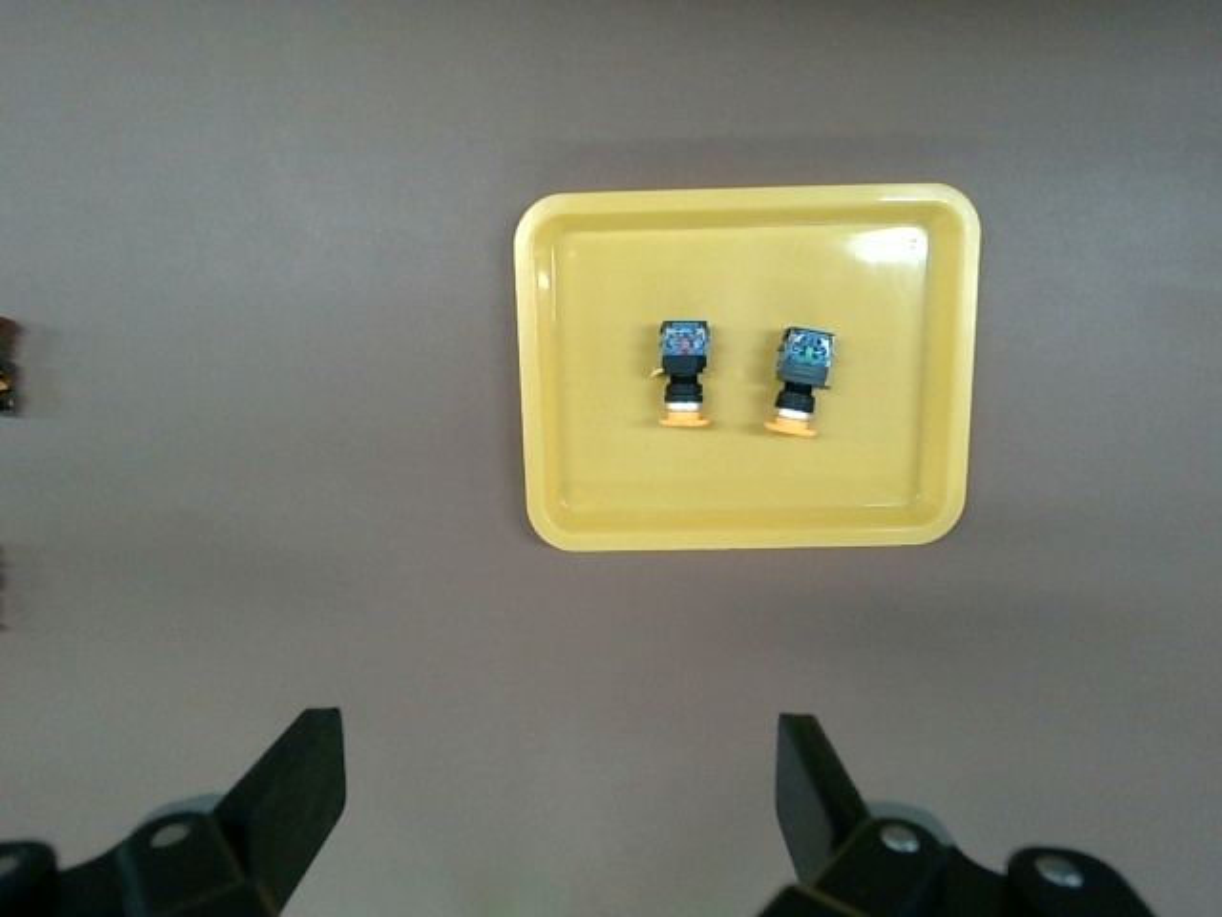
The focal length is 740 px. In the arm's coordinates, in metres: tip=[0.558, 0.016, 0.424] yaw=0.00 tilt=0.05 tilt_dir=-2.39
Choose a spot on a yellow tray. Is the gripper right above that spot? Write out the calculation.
Yellow tray: at (611, 459)
Going straight down, the gripper lands at: (617, 455)
Error right in the picture ≈ -0.004 m
Error up in the picture ≈ -0.003 m
Picture right, in the arm's axes = (cos(yaw), sin(yaw)) = (cos(0.00), sin(0.00)) = (1.000, 0.000)
Picture up, in the arm's axes = (-sin(yaw), cos(yaw)) = (0.000, 1.000)
Move = error right * picture right + error up * picture up = -0.004 * (1.000, 0.000) + (-0.003) * (0.000, 1.000) = (-0.004, -0.003) m
Target = tip + move = (0.558, 0.016) + (-0.004, -0.003) = (0.554, 0.013) m
Distance to move = sqrt((-0.004)^2 + (-0.003)^2) = 0.005 m
Lined up (within 0.02 m)? 0.005 < 0.02, so yes
